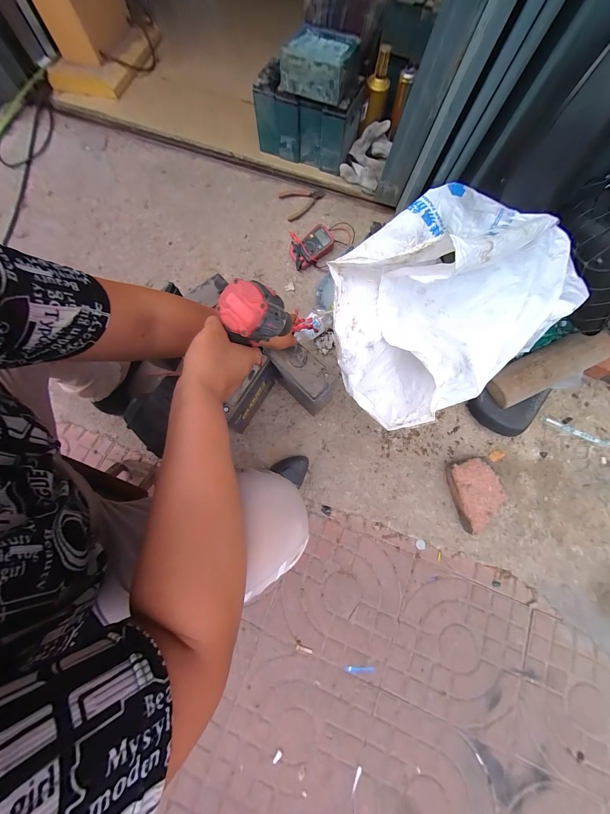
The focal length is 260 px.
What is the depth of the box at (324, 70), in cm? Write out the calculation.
Edge pixels: (279, 55), (357, 74)
Actual size across the view ≈ 21.8 cm
Size in the image = √((357 - 279)² + (74 - 55)²) = 80 px
Depth = focal length · actual size / size in the image = 260 · 21.8 / 80 = 70.8 cm
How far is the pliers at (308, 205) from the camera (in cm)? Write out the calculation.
Edge pixels: (278, 195), (324, 195)
Actual size across the view ≈ 15.1 cm
Size in the image = 324 - 278 = 46 px
Depth = focal length · actual size / size in the image = 260 · 15.1 / 46 = 85.3 cm
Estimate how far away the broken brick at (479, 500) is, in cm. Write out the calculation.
Edge pixels: (452, 461), (476, 534)
Actual size across the view ≈ 19.2 cm
Size in the image = √((476 - 452)² + (534 - 461)²) = 77 px
Depth = focal length · actual size / size in the image = 260 · 19.2 / 77 = 64.8 cm
